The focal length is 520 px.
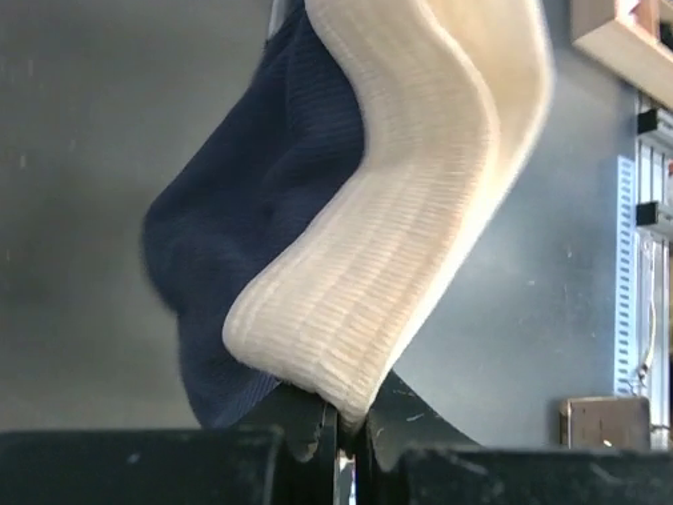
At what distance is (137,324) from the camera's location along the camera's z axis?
0.321 meters

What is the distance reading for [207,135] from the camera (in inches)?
14.19

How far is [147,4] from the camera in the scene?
0.348 m

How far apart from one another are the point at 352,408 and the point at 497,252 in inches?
17.20

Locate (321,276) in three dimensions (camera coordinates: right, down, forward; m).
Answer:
(-0.003, 0.005, 0.107)

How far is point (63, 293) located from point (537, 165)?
0.460 m

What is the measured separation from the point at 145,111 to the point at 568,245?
44.6cm

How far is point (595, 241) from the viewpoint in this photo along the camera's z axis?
59.2 centimetres

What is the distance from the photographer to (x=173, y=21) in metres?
0.357

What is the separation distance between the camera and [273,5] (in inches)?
15.79

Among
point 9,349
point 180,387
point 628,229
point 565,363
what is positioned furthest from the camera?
point 628,229

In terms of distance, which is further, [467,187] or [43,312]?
[43,312]

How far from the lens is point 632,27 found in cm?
56.9

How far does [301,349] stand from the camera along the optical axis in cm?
9.9

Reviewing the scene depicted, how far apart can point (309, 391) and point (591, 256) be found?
571mm

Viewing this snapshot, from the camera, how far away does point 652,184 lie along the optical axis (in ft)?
2.214

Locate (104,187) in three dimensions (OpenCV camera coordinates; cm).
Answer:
(-14.2, -4.0, 32.0)

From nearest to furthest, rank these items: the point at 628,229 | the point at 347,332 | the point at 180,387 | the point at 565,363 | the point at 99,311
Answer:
the point at 347,332, the point at 99,311, the point at 180,387, the point at 565,363, the point at 628,229

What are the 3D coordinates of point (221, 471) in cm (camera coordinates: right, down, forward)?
(-0.7, 1.4, 3.3)

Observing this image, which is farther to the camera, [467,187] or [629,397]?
[629,397]

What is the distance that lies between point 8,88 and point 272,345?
0.284m

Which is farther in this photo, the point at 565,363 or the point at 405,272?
the point at 565,363
